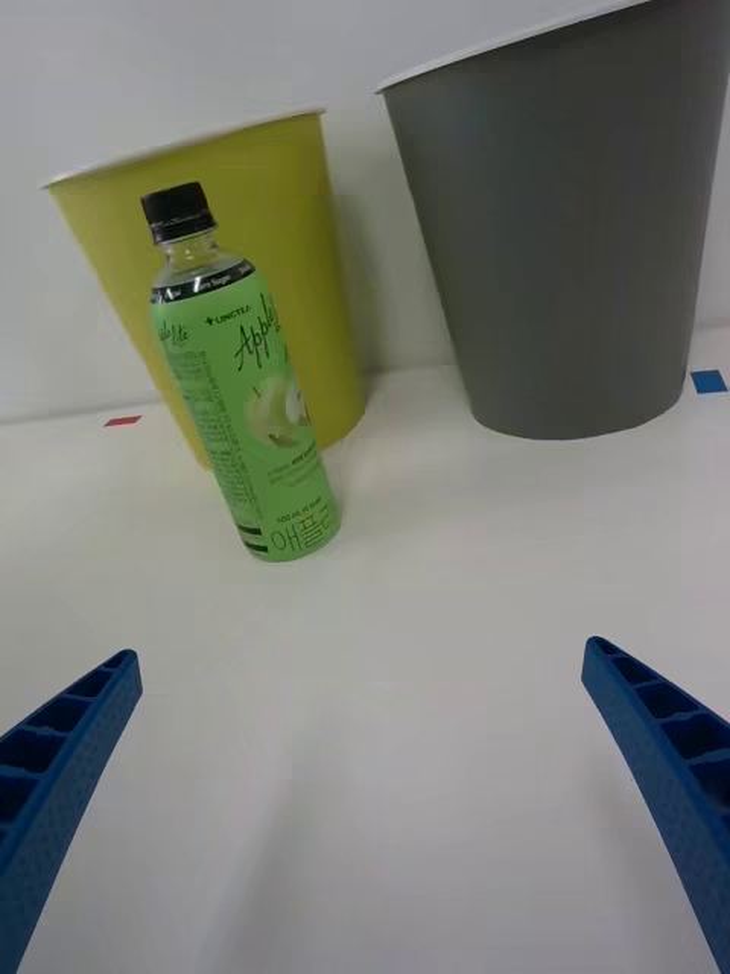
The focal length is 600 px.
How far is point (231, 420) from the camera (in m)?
0.308
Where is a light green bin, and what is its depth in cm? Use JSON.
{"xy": [297, 215], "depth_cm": 39.4}
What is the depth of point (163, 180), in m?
0.345
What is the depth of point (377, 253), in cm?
52.3
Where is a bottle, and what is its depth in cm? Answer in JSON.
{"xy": [245, 413], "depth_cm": 30.7}
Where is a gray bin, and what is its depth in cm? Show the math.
Position in the image: (578, 230)
Opposite edges: (547, 26), (661, 413)
Size in the image = √((661 - 547)² + (413 - 26)²) = 403 px
Actual size ≈ 23.6 cm
Depth = focal length · actual size / size in the image = 600 · 23.6 / 403 = 35.1 cm
